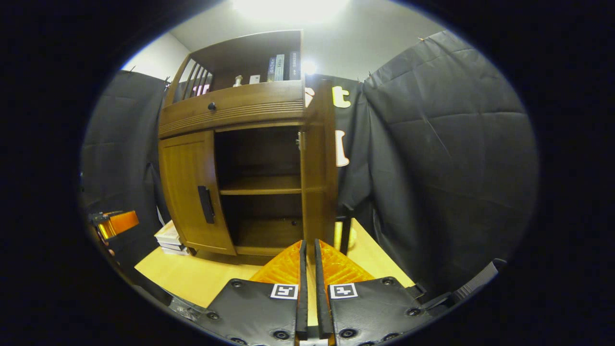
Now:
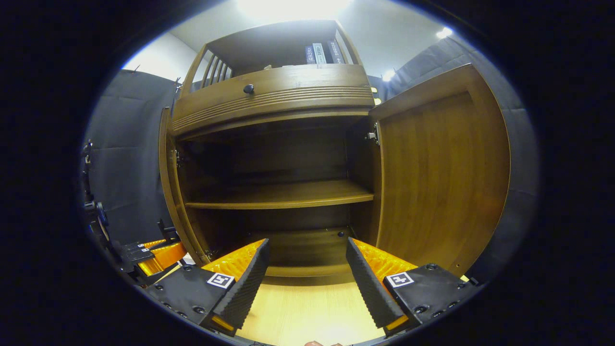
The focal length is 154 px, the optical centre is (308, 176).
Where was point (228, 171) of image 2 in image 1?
hidden
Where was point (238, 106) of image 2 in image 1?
[204, 119]
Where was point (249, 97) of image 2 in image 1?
[212, 112]
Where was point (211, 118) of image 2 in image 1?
[187, 127]
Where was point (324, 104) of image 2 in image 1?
[264, 118]
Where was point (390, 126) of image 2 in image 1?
[307, 137]
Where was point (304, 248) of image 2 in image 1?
[262, 232]
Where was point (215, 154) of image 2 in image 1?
hidden
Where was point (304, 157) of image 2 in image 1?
[265, 154]
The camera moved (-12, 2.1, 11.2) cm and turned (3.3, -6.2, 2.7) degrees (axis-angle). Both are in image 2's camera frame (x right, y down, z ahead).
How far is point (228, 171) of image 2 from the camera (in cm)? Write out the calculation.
Same point in image 1: hidden, so can't triangulate
Depth by eye ≈ 67.5 cm
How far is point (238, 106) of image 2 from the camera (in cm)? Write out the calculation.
Same point in image 1: (204, 119)
Lens distortion: too large to triangulate
Depth by eye ≈ 29.5 cm
